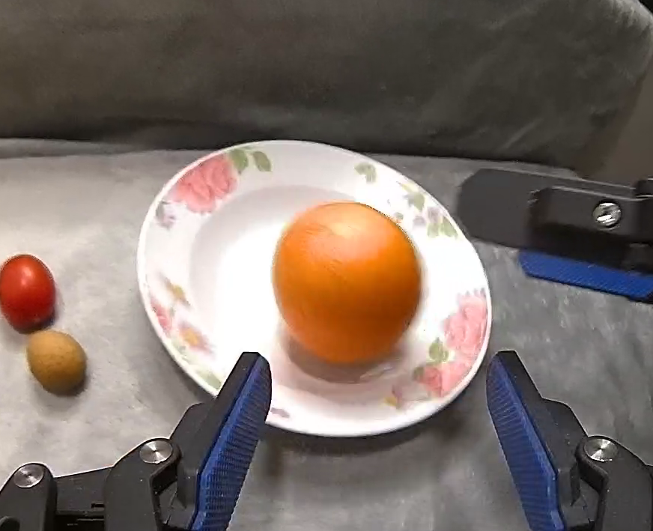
Between pixel column 625, row 210 and pixel column 158, row 295, the one that lies farther from the camera is pixel column 158, row 295.
Ranking pixel column 529, row 466 and pixel column 378, row 28 by depth, the farther comes out as pixel column 378, row 28.
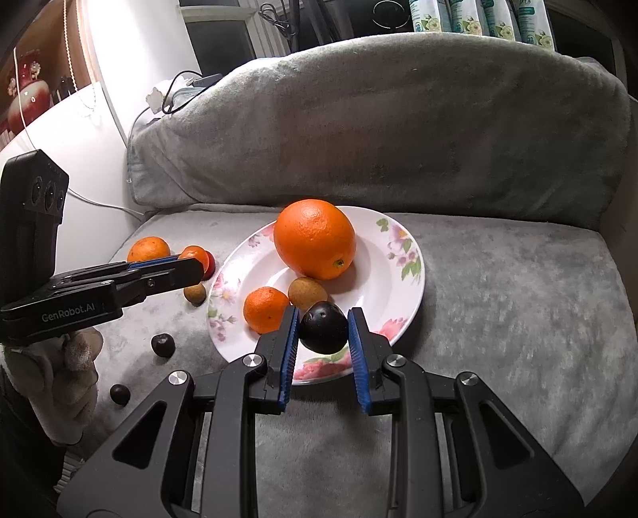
Between pixel column 124, row 326 and pixel column 500, row 144, the one that lies farther from the camera is pixel column 124, row 326.
Ranking pixel column 269, row 458 and pixel column 405, row 225 by depth, the farther comes out as pixel column 405, row 225.
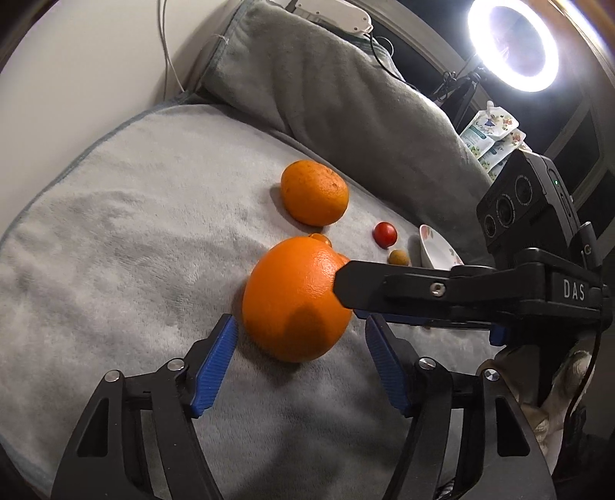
Between pixel column 433, row 424 and pixel column 270, row 235, the one that lies farther from the camera is pixel column 270, row 235.
Ranking pixel column 390, row 137 and pixel column 242, row 377 by depth, the farther comes out as pixel column 390, row 137.
